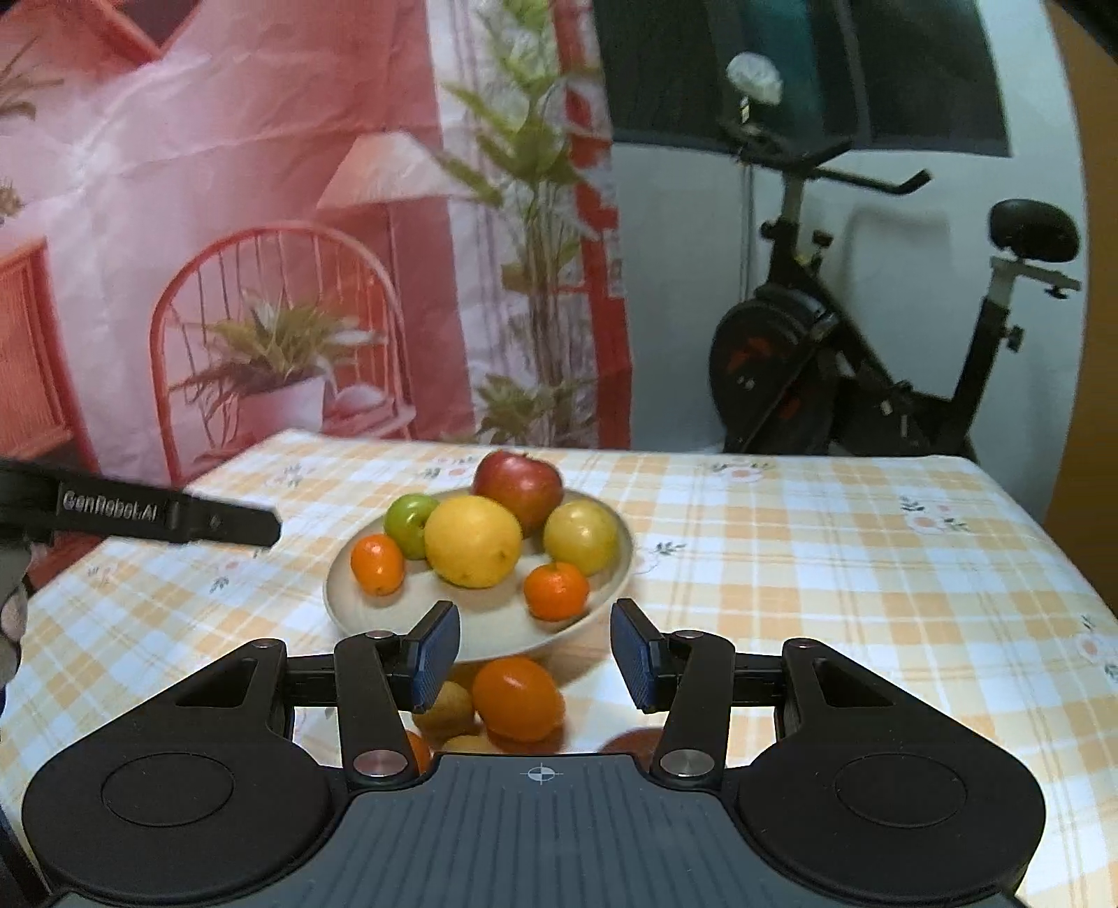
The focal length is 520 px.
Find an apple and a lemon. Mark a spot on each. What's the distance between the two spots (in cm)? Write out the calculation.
Apple: pixel (525, 483), depth ≈ 34.6 cm
Lemon: pixel (472, 537), depth ≈ 30.0 cm
Offset across the image ≈ 4.4 cm
Depth offset = 34.6 − 30.0 = 4.6 cm
Distance = √(offset across the image² + depth offset²) = √(4.4² + 4.6²) = 6.4 cm
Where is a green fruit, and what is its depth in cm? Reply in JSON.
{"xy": [405, 518], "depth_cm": 34.2}
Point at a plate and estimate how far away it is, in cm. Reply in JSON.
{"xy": [498, 626], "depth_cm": 29.0}
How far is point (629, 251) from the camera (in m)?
1.408
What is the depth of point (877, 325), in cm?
116.1
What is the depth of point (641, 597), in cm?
30.5
